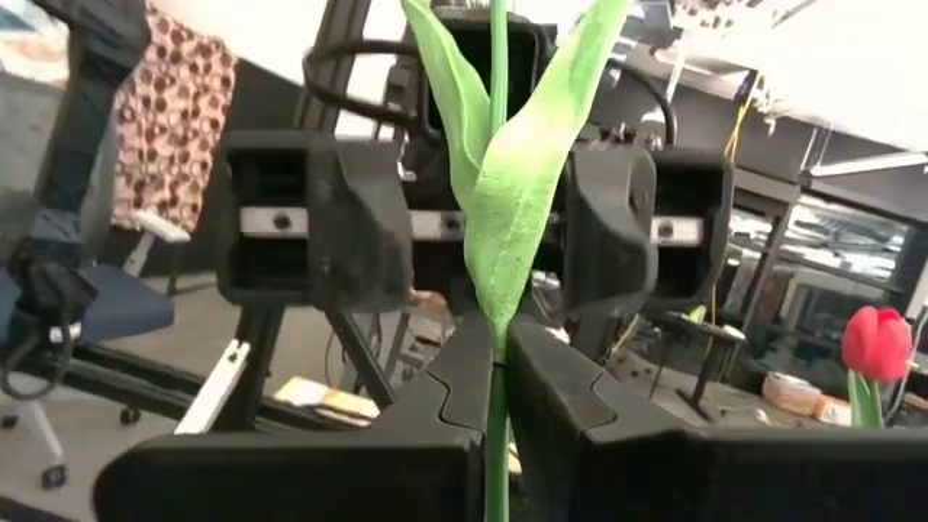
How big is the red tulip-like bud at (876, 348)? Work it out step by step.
True size ≈ 4.3 cm
Endpoints: (872, 378), (882, 309)
Apparent size = √((882 - 872)² + (378 - 309)²) = 70 px
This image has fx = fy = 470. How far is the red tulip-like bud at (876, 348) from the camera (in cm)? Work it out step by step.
Depth = focal length × true size / apparent size = 470 × 4.3 / 70 = 28.9 cm
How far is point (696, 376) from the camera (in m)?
4.24
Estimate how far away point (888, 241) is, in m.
4.27
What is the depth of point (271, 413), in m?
0.55
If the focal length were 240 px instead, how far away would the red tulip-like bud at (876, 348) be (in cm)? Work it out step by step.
Depth = focal length × true size / apparent size = 240 × 4.3 / 70 = 14.7 cm
